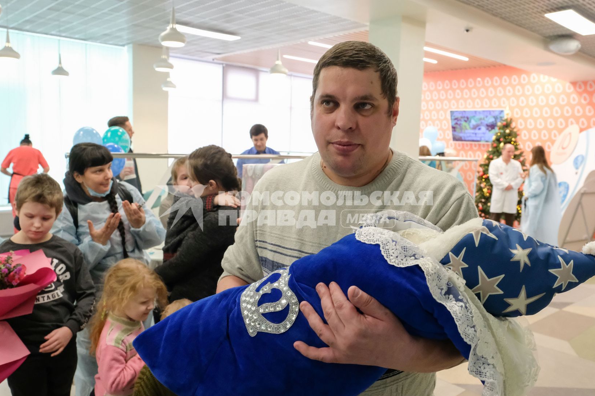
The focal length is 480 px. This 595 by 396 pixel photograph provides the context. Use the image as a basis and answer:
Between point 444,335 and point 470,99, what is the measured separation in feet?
35.9

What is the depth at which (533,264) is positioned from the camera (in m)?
0.80

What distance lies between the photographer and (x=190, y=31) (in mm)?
8082

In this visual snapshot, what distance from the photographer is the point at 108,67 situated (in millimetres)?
9522

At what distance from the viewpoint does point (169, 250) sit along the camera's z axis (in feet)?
7.32

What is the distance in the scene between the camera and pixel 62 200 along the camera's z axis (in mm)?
2173

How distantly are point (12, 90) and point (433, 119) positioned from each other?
882 cm

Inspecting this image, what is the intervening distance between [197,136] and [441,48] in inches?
236

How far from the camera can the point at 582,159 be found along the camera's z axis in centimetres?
680

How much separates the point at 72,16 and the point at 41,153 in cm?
217

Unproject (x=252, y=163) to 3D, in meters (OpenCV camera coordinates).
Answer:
(-0.31, -0.24, 3.35)

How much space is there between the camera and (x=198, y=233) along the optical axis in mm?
2091

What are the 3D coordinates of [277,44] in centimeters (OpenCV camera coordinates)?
(-38, -289, 913)

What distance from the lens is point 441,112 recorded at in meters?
11.5

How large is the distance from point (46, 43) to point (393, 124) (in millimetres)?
9382

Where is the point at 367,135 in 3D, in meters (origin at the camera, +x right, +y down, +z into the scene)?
(0.16, -0.14, 1.08)

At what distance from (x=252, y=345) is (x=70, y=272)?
1550 mm

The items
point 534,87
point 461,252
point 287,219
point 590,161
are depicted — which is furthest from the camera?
point 534,87

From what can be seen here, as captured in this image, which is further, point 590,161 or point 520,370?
point 590,161

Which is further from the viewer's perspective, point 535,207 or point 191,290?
point 535,207

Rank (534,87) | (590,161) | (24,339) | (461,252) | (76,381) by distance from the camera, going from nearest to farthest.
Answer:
(461,252) < (24,339) < (76,381) < (590,161) < (534,87)

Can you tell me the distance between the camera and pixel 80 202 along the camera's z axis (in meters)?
2.36
